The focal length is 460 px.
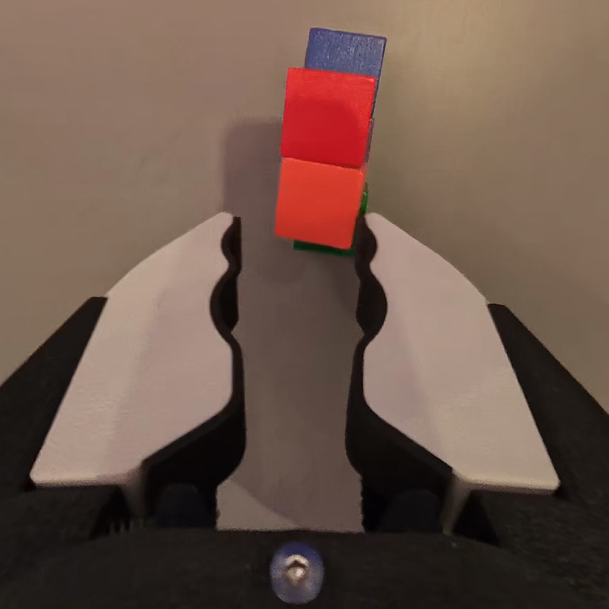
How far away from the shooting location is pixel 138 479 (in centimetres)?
6.6

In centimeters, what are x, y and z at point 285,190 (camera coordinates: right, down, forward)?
(-0.6, -3.6, 13.9)

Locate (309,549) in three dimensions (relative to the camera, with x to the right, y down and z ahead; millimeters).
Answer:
(1, 27, 56)

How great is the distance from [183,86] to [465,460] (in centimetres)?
16.9

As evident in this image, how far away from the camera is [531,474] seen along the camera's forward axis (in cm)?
6.7

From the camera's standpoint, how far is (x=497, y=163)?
0.175 meters

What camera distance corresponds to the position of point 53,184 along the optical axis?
0.655 ft

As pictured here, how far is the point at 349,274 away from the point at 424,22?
0.334ft

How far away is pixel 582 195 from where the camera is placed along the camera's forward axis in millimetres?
176

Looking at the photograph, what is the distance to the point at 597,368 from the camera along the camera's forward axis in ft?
0.677

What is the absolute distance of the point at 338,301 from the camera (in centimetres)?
20.8

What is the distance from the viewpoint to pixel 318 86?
0.409ft

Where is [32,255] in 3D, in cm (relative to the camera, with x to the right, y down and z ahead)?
(-12.8, -2.5, 21.6)

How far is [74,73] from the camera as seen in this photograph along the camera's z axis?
178mm
